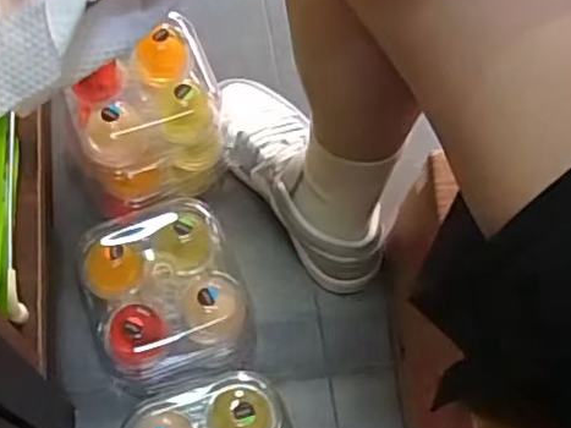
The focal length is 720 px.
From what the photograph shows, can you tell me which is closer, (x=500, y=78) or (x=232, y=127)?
(x=500, y=78)

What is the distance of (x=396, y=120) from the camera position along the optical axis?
528 millimetres

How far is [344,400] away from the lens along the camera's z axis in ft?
2.224

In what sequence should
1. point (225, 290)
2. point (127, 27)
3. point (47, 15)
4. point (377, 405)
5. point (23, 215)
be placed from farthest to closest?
point (377, 405), point (225, 290), point (23, 215), point (127, 27), point (47, 15)

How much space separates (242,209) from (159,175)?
10.1 centimetres

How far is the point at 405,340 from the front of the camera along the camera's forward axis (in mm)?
653

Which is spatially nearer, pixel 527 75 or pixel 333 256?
pixel 527 75

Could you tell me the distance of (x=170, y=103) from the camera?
2.086ft

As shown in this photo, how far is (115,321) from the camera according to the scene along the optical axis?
23.54 inches

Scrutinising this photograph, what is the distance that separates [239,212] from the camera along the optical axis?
724 mm

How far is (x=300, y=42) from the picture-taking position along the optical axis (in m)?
0.463

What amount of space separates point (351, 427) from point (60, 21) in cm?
48.6

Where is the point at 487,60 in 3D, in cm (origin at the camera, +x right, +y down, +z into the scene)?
(10.1, -7.9, 38.4)

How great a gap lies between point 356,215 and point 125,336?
0.724 feet

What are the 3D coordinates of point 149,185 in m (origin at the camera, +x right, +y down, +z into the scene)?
(-0.129, -0.027, 0.667)

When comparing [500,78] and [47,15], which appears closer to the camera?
[47,15]

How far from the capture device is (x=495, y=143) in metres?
0.409

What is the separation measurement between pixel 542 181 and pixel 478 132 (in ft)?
0.140

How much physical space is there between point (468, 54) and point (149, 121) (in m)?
0.322

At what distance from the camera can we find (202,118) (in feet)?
2.099

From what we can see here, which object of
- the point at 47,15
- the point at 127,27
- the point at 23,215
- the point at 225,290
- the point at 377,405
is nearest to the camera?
the point at 47,15

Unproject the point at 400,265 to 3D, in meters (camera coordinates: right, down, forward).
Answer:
(0.101, 0.047, 0.669)

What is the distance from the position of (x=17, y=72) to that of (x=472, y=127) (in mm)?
242
